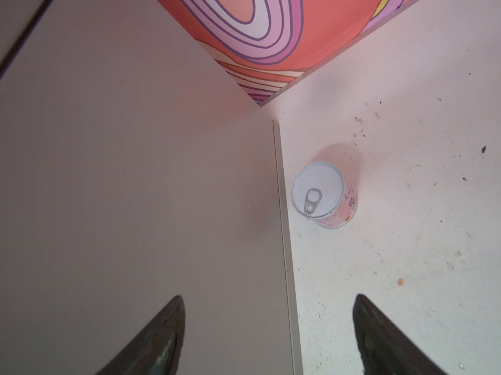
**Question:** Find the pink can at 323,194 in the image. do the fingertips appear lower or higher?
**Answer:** lower

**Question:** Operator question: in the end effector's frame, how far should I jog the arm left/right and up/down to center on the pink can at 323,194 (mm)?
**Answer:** right 78 mm, down 44 mm

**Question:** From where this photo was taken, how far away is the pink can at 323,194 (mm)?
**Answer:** 272 mm

